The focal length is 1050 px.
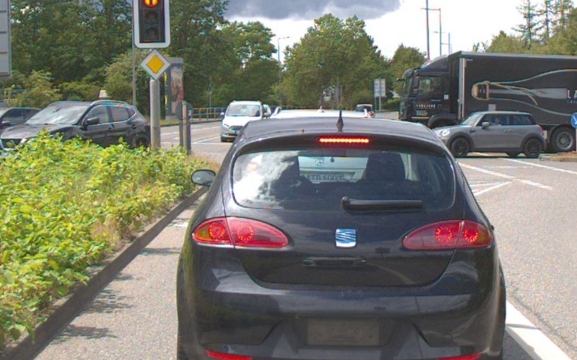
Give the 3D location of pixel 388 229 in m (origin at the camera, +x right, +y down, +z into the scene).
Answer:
(0.49, 0.23, 5.13)

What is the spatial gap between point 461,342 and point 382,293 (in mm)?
448

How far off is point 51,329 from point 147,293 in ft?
6.36

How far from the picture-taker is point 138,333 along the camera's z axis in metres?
7.37

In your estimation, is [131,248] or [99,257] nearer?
[99,257]

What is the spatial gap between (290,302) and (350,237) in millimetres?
422

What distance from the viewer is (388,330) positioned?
5.00 m

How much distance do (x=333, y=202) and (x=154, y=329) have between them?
248 centimetres

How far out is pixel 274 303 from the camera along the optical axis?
4997mm

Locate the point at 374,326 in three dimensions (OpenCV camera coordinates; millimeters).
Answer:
(416, 677, 5165)

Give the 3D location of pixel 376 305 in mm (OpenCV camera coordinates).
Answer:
(414, 556, 4958)

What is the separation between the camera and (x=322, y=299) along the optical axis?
16.3 ft

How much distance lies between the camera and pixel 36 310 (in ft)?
21.3

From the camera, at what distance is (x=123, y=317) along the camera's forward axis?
7.72 metres

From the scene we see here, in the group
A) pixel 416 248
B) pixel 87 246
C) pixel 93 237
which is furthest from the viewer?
pixel 93 237

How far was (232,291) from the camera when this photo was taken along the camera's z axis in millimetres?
5180

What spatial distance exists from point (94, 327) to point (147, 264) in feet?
9.26

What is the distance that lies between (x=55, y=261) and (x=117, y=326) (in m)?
0.63

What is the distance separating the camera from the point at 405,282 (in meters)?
5.11

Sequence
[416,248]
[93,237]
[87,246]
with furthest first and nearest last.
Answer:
[93,237], [87,246], [416,248]

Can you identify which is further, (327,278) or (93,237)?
(93,237)

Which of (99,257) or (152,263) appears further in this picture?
(152,263)

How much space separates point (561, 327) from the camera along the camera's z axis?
7541 mm
